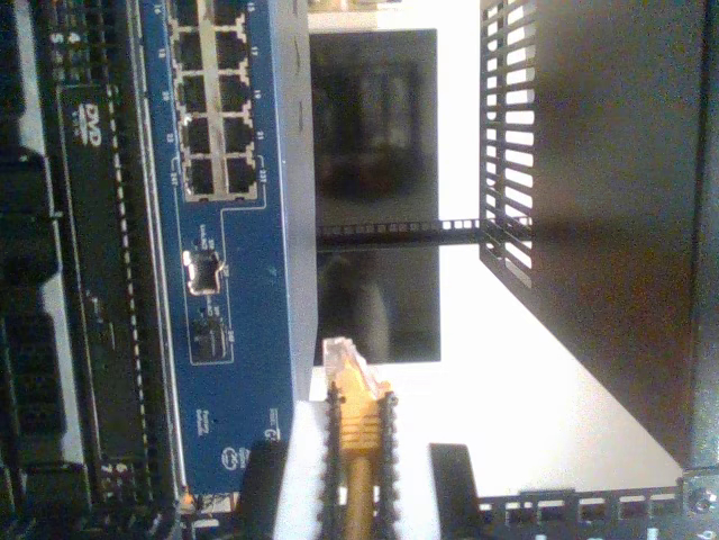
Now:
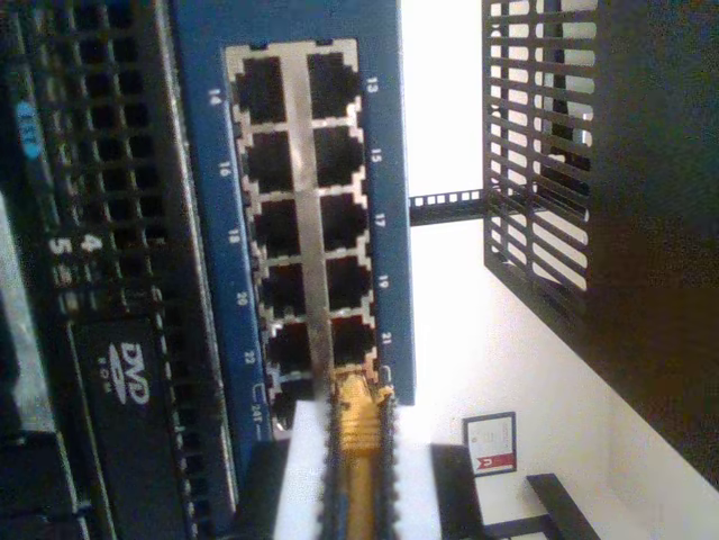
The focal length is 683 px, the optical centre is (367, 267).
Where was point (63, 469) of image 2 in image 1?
[46, 184]
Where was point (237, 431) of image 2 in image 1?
[160, 189]
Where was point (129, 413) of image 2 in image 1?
[88, 152]
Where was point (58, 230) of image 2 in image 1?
[55, 28]
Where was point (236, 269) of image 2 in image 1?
[162, 75]
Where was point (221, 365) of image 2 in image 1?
[152, 140]
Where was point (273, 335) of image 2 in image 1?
[186, 125]
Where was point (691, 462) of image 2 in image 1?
[586, 368]
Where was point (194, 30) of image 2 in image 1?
out of view
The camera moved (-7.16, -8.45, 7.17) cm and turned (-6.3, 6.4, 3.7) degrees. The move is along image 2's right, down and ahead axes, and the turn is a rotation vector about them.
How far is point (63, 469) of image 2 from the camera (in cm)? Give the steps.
Same point in image 1: (46, 184)
Lens distortion: small
Corrected for the turn = (46, 184) rotated by (6.3, -6.4, -3.7) degrees = (-68, 124)
Shift in y = 124 - 469 = -345 px
Pixels from centre = 124 - 267 = -143 px
Depth = (focal length * move down - pixels from centre * move ahead) / shift = (683 * (-8.45) - (-143) * 7.17) / (-345) = (-5771.35 - (-1025.31)) / (-345) = -4746.04 / (-345) = 13.8 cm
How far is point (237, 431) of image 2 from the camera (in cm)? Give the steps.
Same point in image 1: (160, 189)
Lens distortion: small
Corrected for the turn = (160, 189) rotated by (6.3, -6.4, -3.7) degrees = (61, 124)
Shift in y = 124 - 431 = -307 px
Pixels from centre = 124 - 267 = -143 px
Depth = (focal length * move down - pixels from centre * move ahead) / shift = (683 * (-8.45) - (-143) * 7.17) / (-307) = (-5771.35 - (-1025.31)) / (-307) = -4746.04 / (-307) = 15.5 cm
